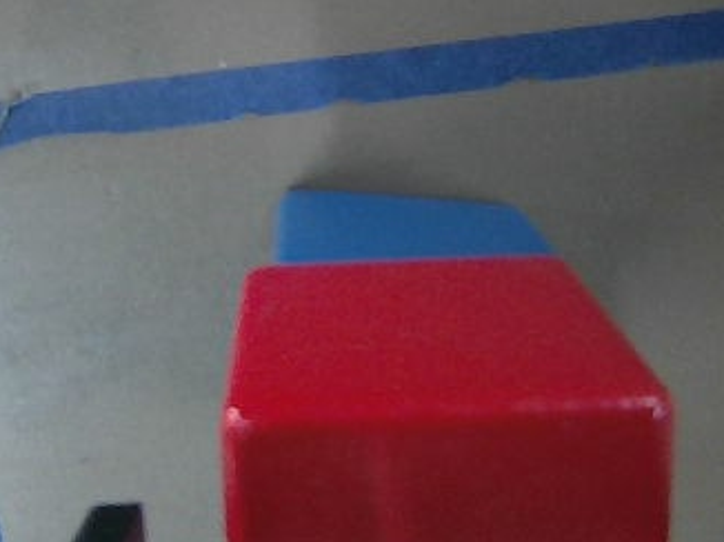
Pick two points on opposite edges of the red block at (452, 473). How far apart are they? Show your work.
Actual span ~ 4.8 cm
Edges: (225, 473), (667, 473)
Apparent span = 667 - 225 = 442 px
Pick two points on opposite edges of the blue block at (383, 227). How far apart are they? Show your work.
Actual span ~ 4.9 cm
Edges: (278, 227), (534, 227)
Apparent span = 534 - 278 = 256 px
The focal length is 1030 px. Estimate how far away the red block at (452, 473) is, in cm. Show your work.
Distance = focal length * actual span / apparent span = 1030 * 4.8 / 442 = 11.2 cm
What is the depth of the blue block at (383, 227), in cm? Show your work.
Distance = focal length * actual span / apparent span = 1030 * 4.9 / 256 = 19.7 cm
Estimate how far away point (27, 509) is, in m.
0.218
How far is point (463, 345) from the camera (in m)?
0.127
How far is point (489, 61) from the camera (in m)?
0.202
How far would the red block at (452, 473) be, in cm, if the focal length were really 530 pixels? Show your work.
Distance = focal length * actual span / apparent span = 530 * 4.8 / 442 = 5.8 cm
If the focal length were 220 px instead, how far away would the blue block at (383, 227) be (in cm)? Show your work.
Distance = focal length * actual span / apparent span = 220 * 4.9 / 256 = 4.2 cm
